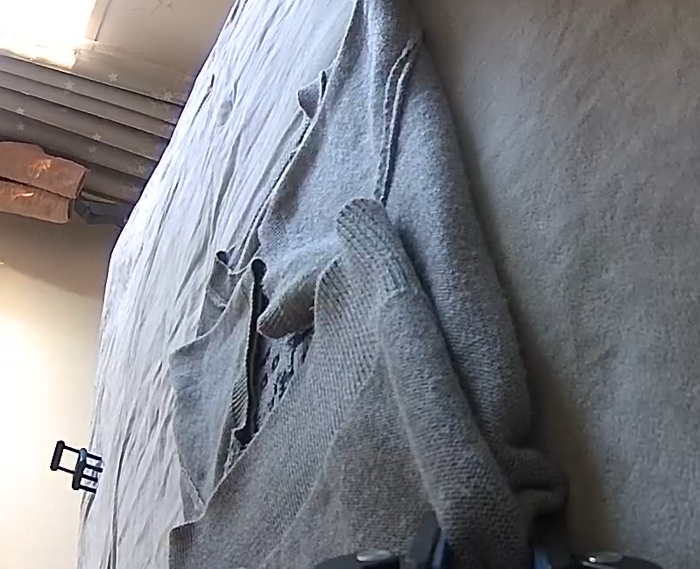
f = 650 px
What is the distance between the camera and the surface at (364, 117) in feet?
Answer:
1.0 feet
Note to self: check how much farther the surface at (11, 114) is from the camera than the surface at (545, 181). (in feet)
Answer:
7.2 feet
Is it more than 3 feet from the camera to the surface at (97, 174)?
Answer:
Yes
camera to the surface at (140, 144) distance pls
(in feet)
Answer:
8.4 feet
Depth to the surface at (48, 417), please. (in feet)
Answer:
6.9 feet
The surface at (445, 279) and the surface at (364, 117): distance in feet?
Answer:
0.5 feet
